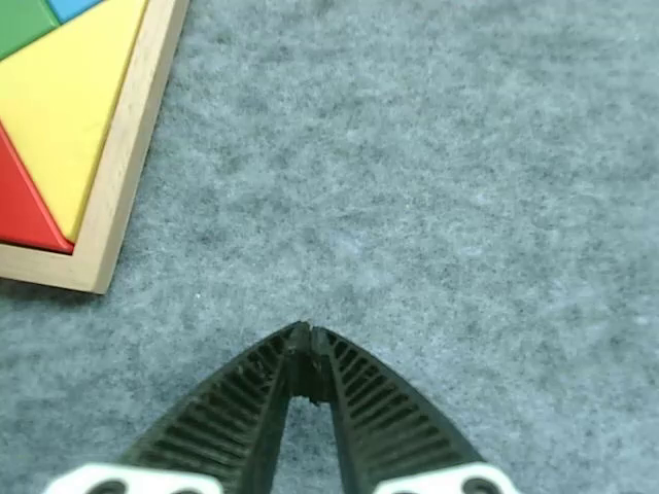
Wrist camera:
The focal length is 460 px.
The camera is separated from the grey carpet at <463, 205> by 148 mm.
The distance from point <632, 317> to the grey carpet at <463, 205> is 59 mm.
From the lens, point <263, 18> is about 166 mm away.
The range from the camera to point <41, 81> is 152 mm.
